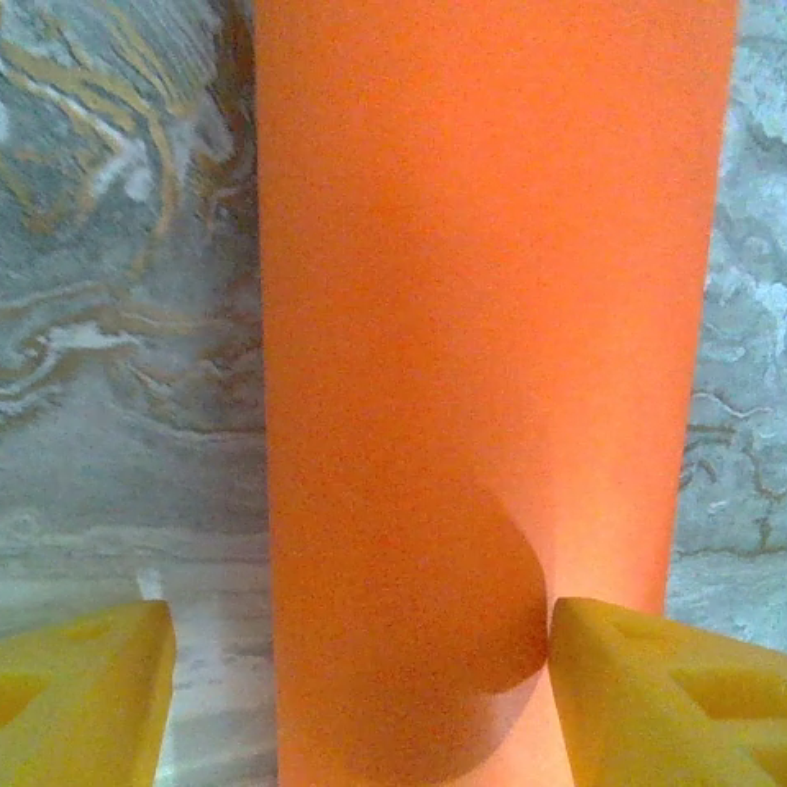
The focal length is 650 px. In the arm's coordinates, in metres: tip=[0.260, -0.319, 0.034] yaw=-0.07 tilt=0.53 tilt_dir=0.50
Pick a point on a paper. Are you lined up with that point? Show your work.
Paper: pixel (474, 328)
Where the gripper would land: (359, 636)
Gap right in the picture ≈ 0.011 m
Gap up in the picture ≈ 0.045 m
Picture right, in the arm's axes = (cos(yaw), sin(yaw)) = (cos(-0.07), sin(-0.07)) = (0.998, -0.070)
Picture up, in the arm's axes = (-sin(yaw), cos(yaw)) = (0.070, 0.998)
Move = gap right × picture right + gap up × picture up = 0.011 × (0.998, -0.070) + 0.045 × (0.070, 0.998) = (0.014, 0.044) m
Goal = tip + move = (0.260, -0.319) + (0.014, 0.044) = (0.274, -0.275) m
Distance to move = √(0.014² + 0.044²) = 0.046 m
Lined up (within 0.02 m)? 0.046 ≥ 0.02, so no
